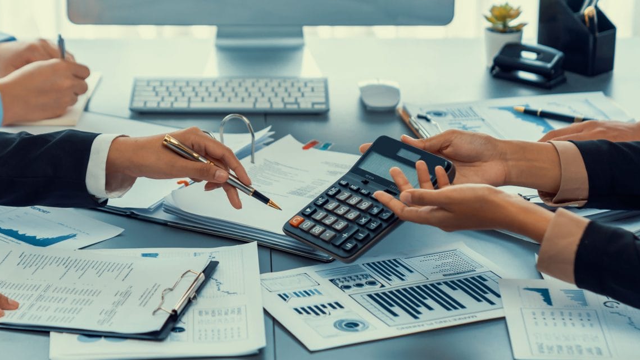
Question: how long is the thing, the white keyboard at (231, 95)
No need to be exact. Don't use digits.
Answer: One foot.

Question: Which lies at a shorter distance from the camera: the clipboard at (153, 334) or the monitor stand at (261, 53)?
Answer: The clipboard.

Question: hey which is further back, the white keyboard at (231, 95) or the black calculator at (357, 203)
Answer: The white keyboard.

